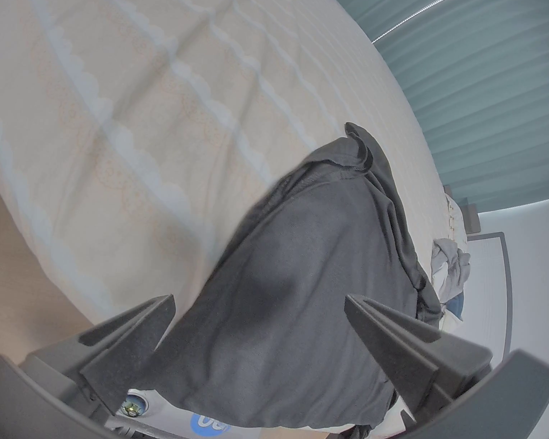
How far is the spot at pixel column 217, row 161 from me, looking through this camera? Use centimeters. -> Close to 13.0 centimeters.
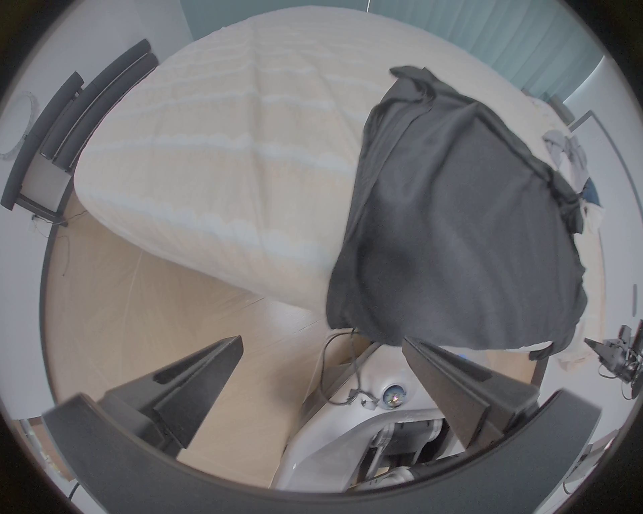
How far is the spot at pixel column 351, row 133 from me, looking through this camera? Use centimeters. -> Close to 13.8 centimeters.
